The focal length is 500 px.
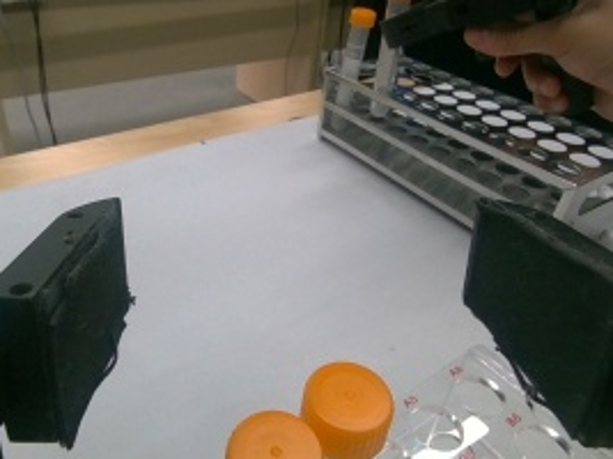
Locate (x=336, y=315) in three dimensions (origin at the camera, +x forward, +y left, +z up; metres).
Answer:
(0.311, -0.017, -0.053)

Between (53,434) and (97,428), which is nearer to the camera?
(53,434)

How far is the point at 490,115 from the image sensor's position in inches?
15.82

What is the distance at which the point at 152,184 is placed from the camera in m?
0.41

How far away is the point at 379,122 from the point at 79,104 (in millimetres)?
2147

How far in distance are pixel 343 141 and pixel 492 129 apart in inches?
5.55

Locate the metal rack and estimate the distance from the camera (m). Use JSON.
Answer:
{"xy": [503, 143], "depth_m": 0.363}

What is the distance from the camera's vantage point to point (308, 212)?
40.0cm

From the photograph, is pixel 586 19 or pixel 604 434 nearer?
pixel 604 434

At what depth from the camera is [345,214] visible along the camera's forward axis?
1.323ft

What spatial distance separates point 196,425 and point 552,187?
271mm

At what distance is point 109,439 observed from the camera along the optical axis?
0.741 ft

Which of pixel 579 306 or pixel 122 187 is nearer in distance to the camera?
pixel 579 306

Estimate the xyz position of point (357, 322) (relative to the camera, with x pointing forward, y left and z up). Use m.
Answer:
(0.308, -0.029, -0.056)

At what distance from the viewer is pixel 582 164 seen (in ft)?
1.14

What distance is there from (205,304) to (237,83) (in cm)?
243.4

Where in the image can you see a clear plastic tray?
(494,430)

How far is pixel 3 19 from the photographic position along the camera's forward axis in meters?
1.26

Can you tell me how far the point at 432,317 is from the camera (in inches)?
12.59
